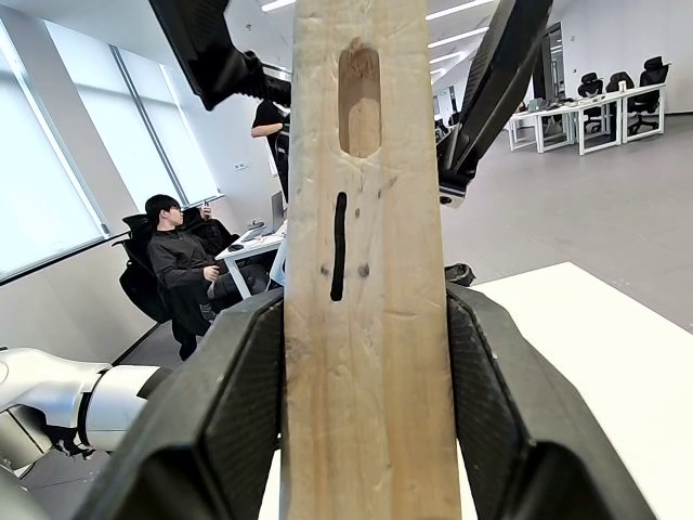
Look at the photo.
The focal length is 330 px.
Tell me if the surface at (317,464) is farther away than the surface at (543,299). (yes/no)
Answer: no
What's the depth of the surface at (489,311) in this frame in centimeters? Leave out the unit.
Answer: 7.3
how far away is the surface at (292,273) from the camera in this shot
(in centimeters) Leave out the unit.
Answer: 8.3
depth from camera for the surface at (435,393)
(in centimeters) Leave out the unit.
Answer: 7.7
